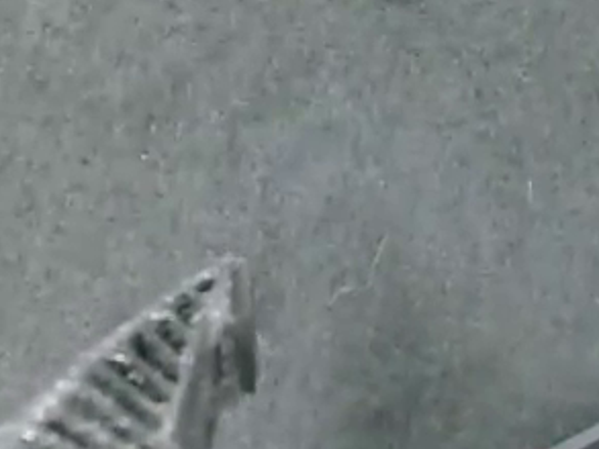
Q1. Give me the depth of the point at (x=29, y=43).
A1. 17.4 cm

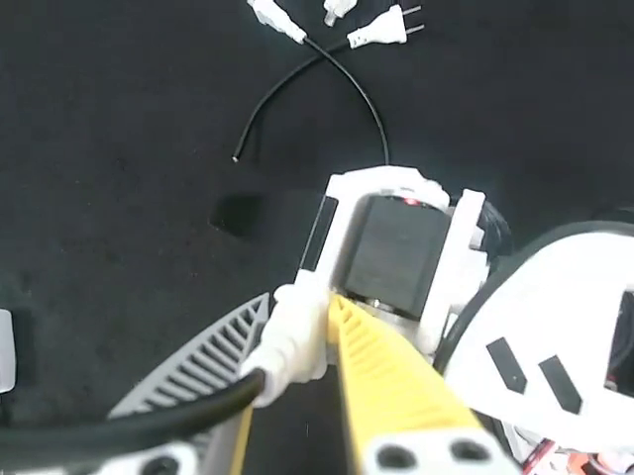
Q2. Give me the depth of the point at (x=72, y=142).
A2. 27.4 cm

